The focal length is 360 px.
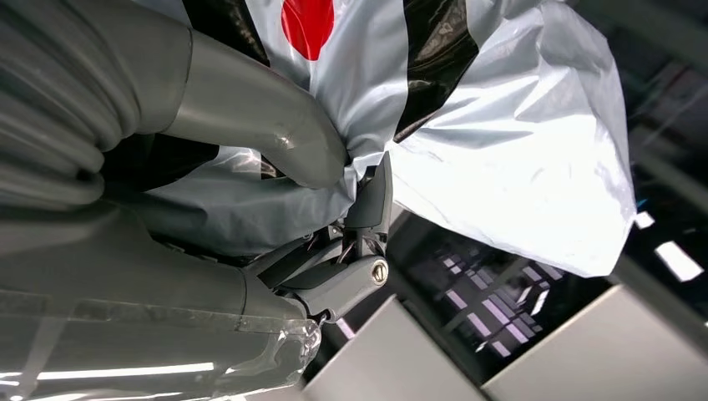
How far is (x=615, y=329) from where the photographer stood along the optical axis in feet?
6.387

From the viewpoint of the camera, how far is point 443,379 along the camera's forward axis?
7.443 feet

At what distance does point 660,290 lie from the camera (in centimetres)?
198.6

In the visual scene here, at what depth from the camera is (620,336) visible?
6.341ft

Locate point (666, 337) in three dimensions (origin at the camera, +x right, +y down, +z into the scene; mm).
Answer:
(1613, 682, 1836)

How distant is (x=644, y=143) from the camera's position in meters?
2.000

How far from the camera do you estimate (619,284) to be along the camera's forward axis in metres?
2.021

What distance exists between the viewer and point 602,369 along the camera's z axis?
195.1 centimetres

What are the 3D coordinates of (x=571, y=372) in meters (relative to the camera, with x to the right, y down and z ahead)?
(1.234, 0.948, 2.017)

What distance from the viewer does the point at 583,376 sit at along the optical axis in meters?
1.988

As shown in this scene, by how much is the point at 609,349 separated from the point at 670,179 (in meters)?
0.974

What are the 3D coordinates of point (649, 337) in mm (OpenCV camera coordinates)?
(1554, 701, 1873)

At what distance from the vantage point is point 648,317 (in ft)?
6.185
